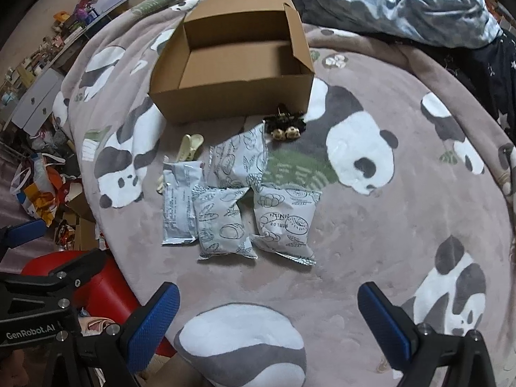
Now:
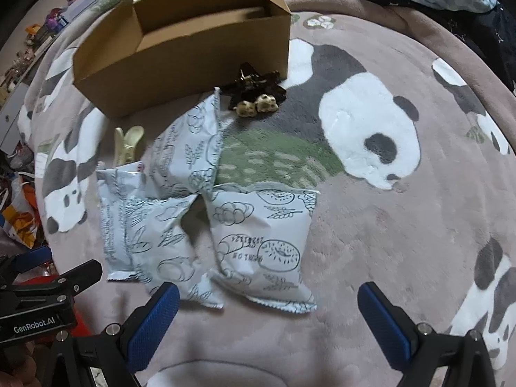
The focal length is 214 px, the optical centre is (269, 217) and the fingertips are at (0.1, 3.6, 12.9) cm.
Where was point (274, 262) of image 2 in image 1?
[294, 228]
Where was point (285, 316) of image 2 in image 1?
[295, 268]
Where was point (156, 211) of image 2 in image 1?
[218, 195]
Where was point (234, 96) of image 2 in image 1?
[271, 124]
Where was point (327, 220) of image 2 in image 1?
[325, 210]
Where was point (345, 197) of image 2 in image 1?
[338, 197]
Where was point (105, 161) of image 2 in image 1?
[169, 156]
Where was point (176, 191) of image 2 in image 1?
[233, 184]
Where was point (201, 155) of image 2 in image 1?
[253, 164]
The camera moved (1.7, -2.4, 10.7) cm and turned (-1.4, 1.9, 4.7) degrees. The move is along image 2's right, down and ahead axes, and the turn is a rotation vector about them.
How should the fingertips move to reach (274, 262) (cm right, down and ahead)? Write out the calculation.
Same point in image 1: (294, 228)
Lens distortion: small
Without the rotation = (294, 228) rotated by (1.4, -1.9, -4.7) degrees = (287, 221)
Disparity in y = 221 - 262 = -41 px
Pixels from centre = 221 - 217 = 4 px
Depth = (focal length * move down - pixels from centre * move ahead) / disparity = (214 * (-2.4) - 4 * 10.7) / (-41) = (-513.6 - 42.8) / (-41) = -556.4 / (-41) = 13.6 cm
Right of the camera = (x - centre x) * depth / focal length = (274 - 269) * 13.6 / 214 = 0.3 cm
Down from the camera = (y - centre y) * depth / focal length = (262 - 217) * 13.6 / 214 = 2.9 cm
From the fingertips = (right, down, depth) - fingertips = (0.3, 2.9, 13.6) - (0.1, 3.6, 12.9) = (0.2, -0.7, 0.7) cm
Between the fingers? maybe
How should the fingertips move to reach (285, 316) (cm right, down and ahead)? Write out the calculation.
Same point in image 1: (295, 268)
Lens distortion: too large to triangulate
Depth by eye ≈ 16.4 cm
Right of the camera ≈ 1.3 cm
Down from the camera ≈ 8.2 cm
From the fingertips = (right, down, depth) - fingertips = (1.3, 8.2, 16.4) - (0.1, 3.6, 12.9) = (1.2, 4.6, 3.5) cm
Between the fingers? no
